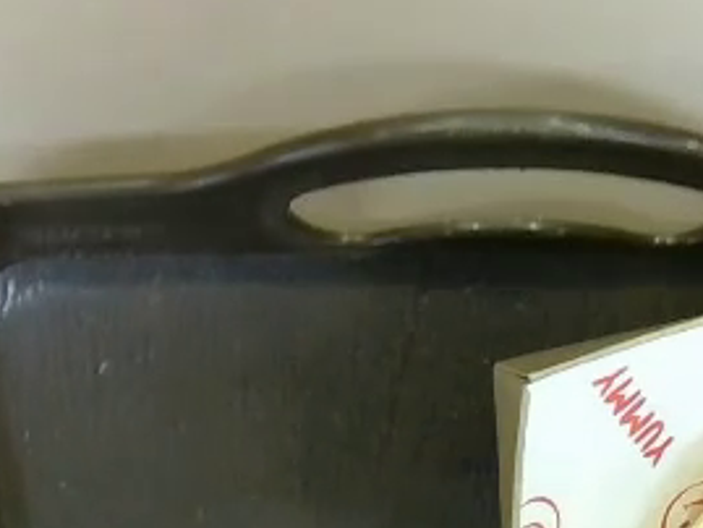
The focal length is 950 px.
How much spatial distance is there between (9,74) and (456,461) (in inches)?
5.24

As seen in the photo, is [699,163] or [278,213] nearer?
[699,163]

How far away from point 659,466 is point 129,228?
0.115m

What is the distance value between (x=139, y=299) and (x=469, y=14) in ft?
0.306

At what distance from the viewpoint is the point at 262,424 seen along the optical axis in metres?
0.211

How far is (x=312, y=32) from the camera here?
0.191 metres

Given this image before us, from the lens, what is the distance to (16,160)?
0.677 ft

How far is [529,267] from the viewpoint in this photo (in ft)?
0.642

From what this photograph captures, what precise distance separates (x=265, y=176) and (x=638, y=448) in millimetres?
80

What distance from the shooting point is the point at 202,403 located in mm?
212

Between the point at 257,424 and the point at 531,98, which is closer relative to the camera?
the point at 531,98

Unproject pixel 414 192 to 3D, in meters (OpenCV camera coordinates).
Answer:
(0.012, -0.015, 0.192)

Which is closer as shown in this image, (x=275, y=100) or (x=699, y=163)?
(x=699, y=163)

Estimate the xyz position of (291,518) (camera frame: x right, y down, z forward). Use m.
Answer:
(-0.015, 0.059, 0.216)

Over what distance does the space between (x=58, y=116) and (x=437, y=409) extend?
4.18 inches

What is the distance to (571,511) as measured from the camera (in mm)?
147

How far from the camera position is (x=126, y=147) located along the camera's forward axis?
0.202 m

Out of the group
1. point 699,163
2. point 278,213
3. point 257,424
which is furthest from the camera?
point 257,424

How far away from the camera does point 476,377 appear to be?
0.202m

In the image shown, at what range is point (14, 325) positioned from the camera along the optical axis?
0.214 m

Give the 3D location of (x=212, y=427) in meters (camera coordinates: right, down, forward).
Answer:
(-0.032, 0.037, 0.213)

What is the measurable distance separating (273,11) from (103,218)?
2.12 inches

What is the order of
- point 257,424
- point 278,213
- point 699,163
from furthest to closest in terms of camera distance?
point 257,424 → point 278,213 → point 699,163
